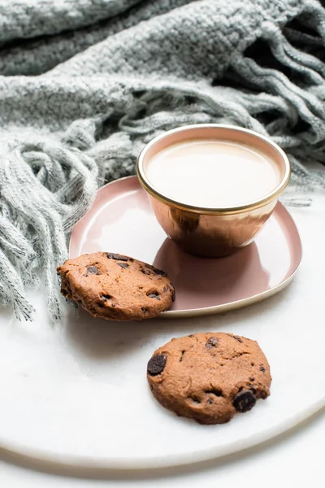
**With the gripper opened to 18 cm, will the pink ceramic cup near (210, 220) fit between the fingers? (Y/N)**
Y

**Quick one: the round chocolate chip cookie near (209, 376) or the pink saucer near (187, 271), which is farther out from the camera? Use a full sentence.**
Of the pink saucer near (187, 271) and the round chocolate chip cookie near (209, 376), the one sitting further away is the pink saucer.

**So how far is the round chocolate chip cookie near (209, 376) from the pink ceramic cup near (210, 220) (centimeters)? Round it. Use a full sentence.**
The direct distance between the round chocolate chip cookie near (209, 376) and the pink ceramic cup near (210, 220) works out to 10 cm.

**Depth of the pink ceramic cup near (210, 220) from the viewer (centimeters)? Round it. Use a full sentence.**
In camera coordinates, the pink ceramic cup near (210, 220) has a depth of 51 cm.

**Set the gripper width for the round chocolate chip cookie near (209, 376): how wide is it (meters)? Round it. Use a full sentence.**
Measured across, the round chocolate chip cookie near (209, 376) comes to 0.07 m.

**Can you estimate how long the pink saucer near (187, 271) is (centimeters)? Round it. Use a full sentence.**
From one end to the other, the pink saucer near (187, 271) is roughly 14 cm.

